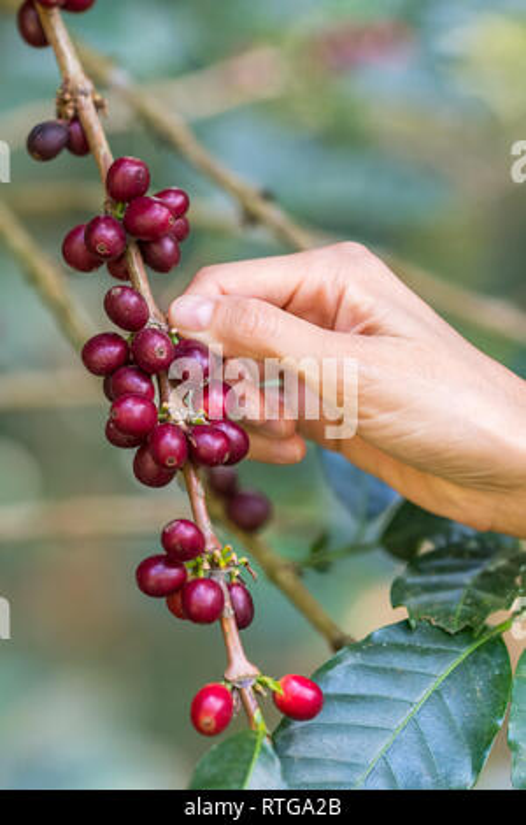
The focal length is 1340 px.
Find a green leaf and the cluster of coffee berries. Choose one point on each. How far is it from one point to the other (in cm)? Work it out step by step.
Green leaf: at (402, 713), depth ≈ 48.4 cm
Cluster of coffee berries: at (132, 223), depth ≈ 47.7 cm
Gap in the image plane ≈ 20.0 cm
Depth gap = 48.4 - 47.7 = 0.7 cm
Total distance = √(gap in the image plane² + depth gap²) = √(20.0² + 0.7²) = 20.0 cm
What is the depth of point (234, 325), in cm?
51.3
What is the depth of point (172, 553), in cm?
45.2
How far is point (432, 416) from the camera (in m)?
0.514
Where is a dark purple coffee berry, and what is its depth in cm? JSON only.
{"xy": [241, 604], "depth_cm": 45.3}
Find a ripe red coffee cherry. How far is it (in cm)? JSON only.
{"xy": [211, 710], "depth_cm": 43.3}
